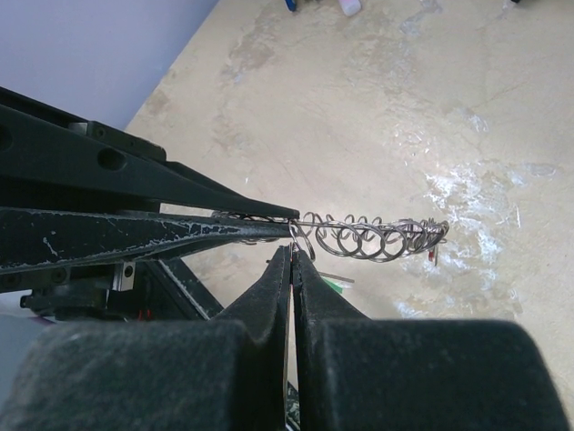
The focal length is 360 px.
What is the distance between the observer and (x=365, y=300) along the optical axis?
37.6 centimetres

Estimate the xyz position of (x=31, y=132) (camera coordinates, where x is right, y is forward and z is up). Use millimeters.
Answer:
(-80, 112, 26)

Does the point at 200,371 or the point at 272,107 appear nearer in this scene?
the point at 200,371

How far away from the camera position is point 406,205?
38.6 centimetres

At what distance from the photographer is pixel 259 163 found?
487 mm

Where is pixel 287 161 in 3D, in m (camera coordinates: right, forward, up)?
(0.000, 0.469, 0.071)

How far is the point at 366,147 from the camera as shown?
425mm

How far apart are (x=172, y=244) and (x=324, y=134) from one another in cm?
34.8

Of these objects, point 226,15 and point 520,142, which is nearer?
point 520,142

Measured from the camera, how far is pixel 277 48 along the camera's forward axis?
1.745 feet

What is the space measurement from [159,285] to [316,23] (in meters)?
0.432

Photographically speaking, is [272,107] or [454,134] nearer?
[454,134]

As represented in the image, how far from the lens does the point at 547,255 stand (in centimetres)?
31.7

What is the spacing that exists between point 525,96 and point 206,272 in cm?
42.0

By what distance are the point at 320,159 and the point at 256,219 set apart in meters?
0.303

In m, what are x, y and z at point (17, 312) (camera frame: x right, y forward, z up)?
(-0.273, 0.361, -0.098)

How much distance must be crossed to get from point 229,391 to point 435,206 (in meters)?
0.375

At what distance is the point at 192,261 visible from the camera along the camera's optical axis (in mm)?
491

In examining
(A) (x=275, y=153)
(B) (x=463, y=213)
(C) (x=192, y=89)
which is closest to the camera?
(B) (x=463, y=213)

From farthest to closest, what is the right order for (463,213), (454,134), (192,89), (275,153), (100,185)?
(192,89) → (275,153) → (454,134) → (463,213) → (100,185)

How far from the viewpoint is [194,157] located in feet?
1.782

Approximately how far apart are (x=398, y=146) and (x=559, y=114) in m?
0.156

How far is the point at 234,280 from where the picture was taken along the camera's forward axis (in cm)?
45.3
